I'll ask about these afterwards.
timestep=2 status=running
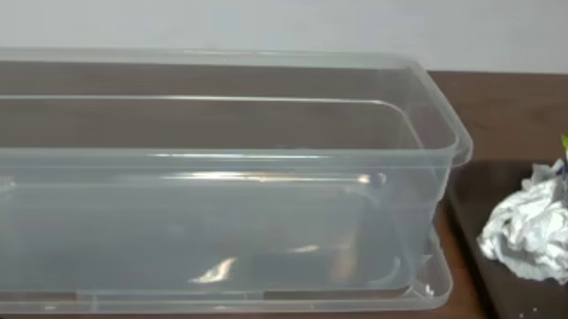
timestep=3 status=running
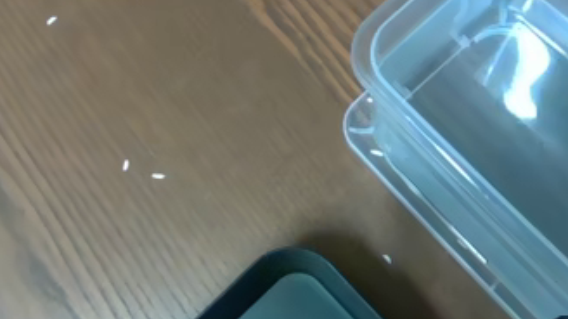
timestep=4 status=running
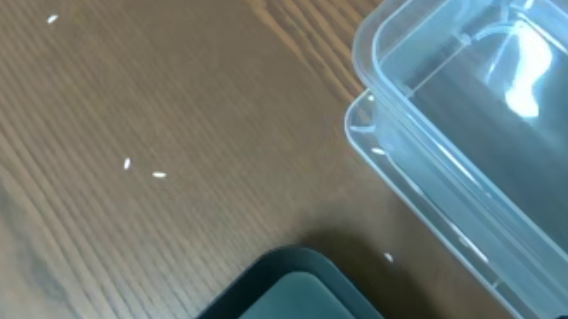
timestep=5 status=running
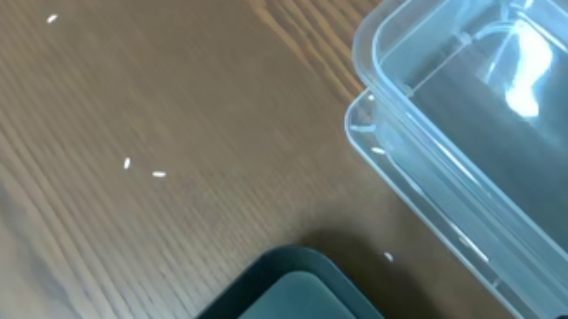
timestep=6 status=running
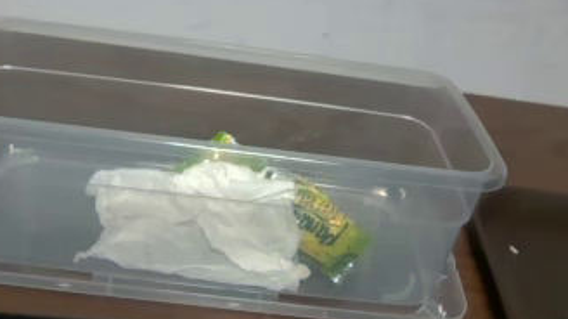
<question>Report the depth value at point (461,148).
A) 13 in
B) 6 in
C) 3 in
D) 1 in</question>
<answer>A</answer>
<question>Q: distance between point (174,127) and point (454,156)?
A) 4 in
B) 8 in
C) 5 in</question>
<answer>B</answer>
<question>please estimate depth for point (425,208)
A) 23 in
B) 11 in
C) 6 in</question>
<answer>B</answer>
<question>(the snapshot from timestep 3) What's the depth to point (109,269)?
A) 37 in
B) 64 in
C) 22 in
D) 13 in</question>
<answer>D</answer>
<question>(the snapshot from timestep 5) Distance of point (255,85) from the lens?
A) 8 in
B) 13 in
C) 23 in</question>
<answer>B</answer>
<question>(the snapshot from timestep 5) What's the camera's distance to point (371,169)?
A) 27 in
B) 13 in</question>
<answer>B</answer>
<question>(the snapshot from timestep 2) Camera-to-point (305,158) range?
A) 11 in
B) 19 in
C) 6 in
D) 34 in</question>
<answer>A</answer>
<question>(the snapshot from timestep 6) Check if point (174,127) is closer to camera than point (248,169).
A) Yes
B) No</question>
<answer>B</answer>
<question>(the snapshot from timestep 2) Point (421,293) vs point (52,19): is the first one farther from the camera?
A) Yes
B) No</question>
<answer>B</answer>
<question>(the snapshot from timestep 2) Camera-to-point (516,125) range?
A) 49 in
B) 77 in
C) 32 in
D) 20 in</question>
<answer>D</answer>
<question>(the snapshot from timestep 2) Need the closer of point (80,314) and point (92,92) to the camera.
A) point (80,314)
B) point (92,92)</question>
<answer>A</answer>
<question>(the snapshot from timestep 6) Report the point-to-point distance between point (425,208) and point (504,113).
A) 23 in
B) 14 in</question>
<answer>B</answer>
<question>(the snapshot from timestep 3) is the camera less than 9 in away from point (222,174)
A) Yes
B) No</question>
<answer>B</answer>
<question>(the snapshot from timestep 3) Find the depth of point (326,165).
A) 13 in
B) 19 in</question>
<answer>A</answer>
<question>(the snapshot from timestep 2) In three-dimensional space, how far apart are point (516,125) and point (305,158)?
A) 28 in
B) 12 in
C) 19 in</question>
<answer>B</answer>
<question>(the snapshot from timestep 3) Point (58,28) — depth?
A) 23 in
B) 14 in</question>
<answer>B</answer>
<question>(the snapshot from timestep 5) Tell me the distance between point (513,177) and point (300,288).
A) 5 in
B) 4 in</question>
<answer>A</answer>
